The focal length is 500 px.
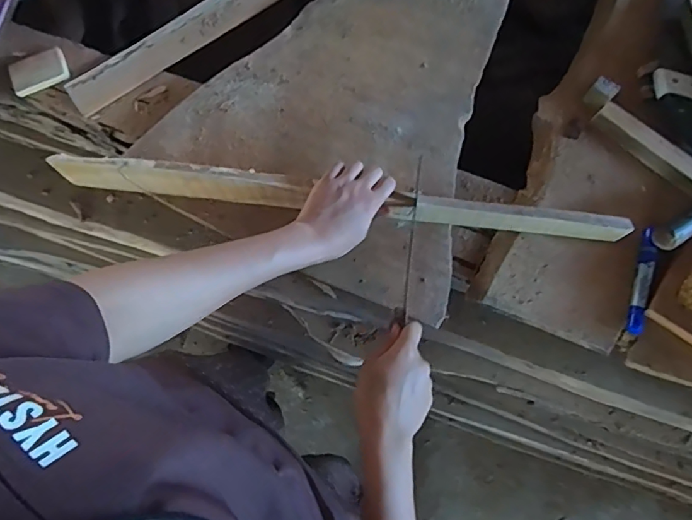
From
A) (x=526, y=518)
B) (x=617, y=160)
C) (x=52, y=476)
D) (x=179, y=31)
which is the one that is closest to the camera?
(x=52, y=476)

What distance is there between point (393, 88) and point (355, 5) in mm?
145

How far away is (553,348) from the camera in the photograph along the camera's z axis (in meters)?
0.717

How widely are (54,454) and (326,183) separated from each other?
39.5 cm

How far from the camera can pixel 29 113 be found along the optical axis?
2.415 ft

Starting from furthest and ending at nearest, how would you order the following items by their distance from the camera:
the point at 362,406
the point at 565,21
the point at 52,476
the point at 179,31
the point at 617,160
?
1. the point at 565,21
2. the point at 179,31
3. the point at 617,160
4. the point at 362,406
5. the point at 52,476

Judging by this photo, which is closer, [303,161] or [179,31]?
[303,161]

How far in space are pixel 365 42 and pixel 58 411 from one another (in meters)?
0.608

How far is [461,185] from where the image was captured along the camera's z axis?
0.656 m

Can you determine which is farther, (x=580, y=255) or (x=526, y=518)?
(x=526, y=518)

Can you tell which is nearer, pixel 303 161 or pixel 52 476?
pixel 52 476

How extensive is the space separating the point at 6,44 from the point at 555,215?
2.627 feet

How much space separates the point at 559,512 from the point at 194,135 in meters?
1.302

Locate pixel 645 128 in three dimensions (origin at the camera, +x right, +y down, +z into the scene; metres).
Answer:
(0.390, -0.171, 0.637)

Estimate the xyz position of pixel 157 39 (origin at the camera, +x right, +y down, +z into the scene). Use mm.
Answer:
(-274, -322, 726)

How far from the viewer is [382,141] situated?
25.58 inches

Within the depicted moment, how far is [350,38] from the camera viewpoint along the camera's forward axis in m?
0.691

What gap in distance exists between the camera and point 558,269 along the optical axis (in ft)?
2.003

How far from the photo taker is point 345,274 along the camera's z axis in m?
0.614

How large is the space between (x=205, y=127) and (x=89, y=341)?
40.5 cm

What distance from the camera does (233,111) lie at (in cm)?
67.4

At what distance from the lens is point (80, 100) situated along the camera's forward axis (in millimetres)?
718

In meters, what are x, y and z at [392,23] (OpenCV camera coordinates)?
(0.066, -0.330, 0.689)
